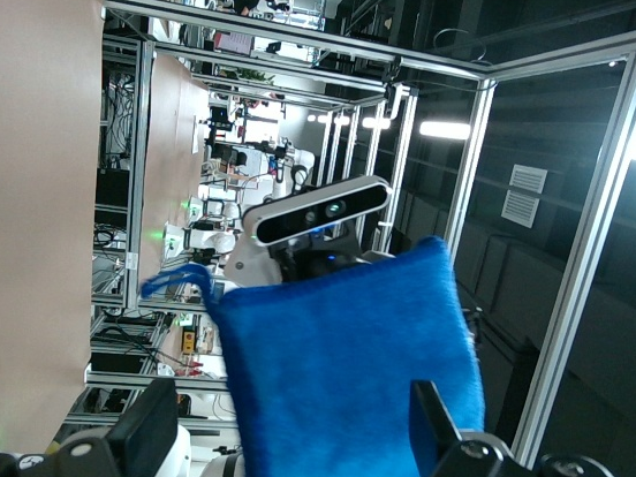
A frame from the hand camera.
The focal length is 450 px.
nearer the camera, the point at (341, 307) or the point at (288, 226): point at (341, 307)
further back: the point at (24, 36) or the point at (267, 370): point at (24, 36)
camera-to-blue cloth at (347, 387) distance (mm): 197
range to the point at (312, 370) (mm): 193
the point at (269, 468) depth value (mm): 185
range to the point at (204, 303) (mm): 193
